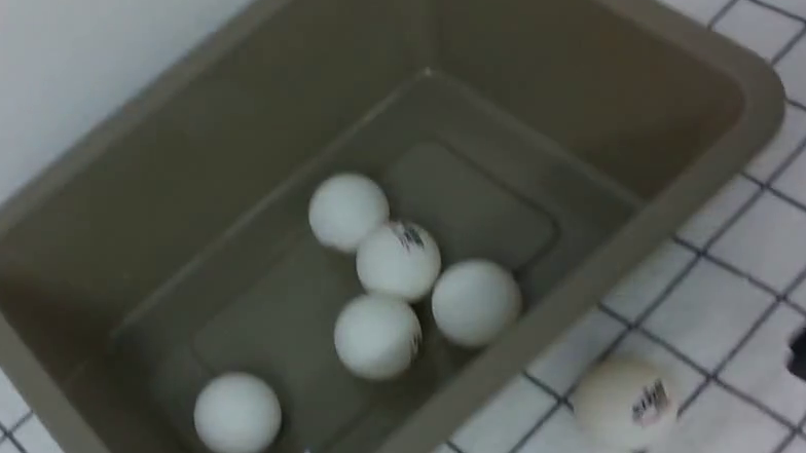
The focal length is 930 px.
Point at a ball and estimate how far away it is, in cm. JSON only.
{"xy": [240, 413], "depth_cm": 40.9}
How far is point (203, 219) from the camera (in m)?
0.480
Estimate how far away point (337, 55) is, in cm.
47.6
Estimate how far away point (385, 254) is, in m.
0.423
